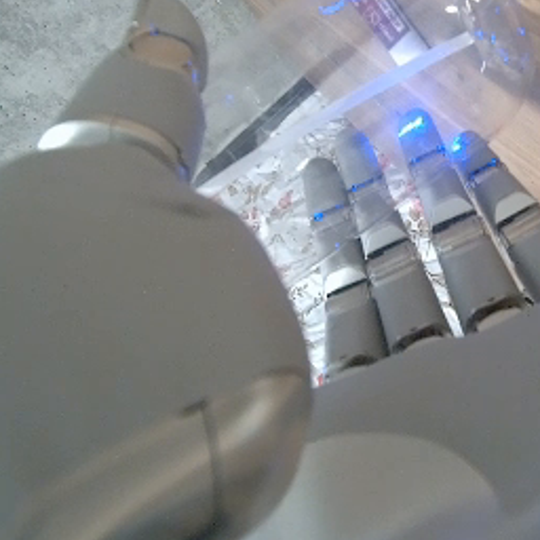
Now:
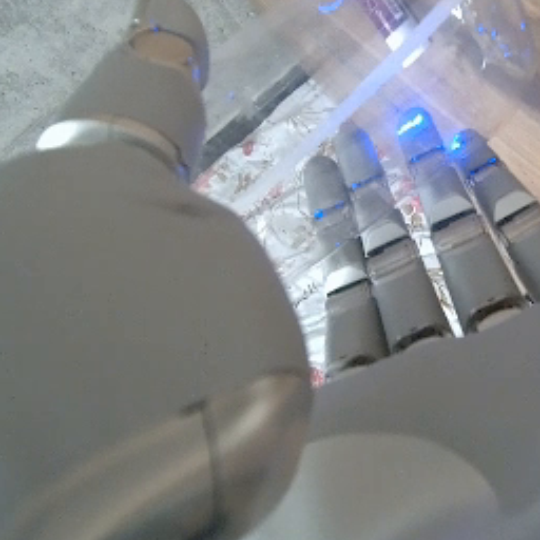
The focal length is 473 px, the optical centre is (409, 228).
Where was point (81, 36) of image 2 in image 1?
[97, 58]
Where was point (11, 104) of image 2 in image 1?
[31, 124]
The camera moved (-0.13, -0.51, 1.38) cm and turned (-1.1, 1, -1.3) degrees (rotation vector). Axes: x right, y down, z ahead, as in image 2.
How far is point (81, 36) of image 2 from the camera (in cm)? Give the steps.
Same point in image 1: (97, 58)
Lens distortion: small, but non-square pixels can throw off triangulation
Depth by eye ≈ 72.1 cm
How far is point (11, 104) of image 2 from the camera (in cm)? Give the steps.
Same point in image 1: (31, 124)
Lens distortion: small, but non-square pixels can throw off triangulation
Depth by eye ≈ 72.0 cm
